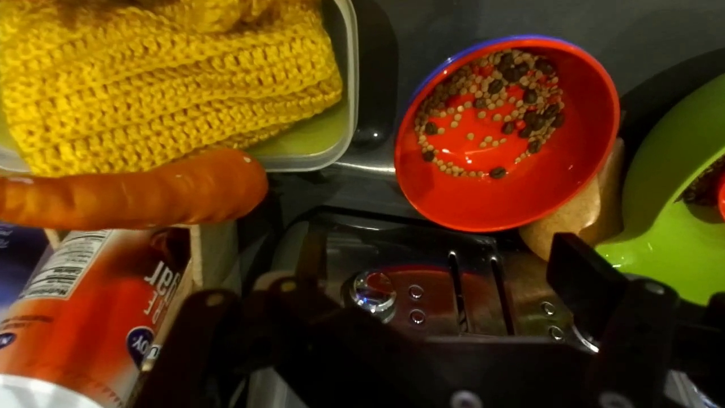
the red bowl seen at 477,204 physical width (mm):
136
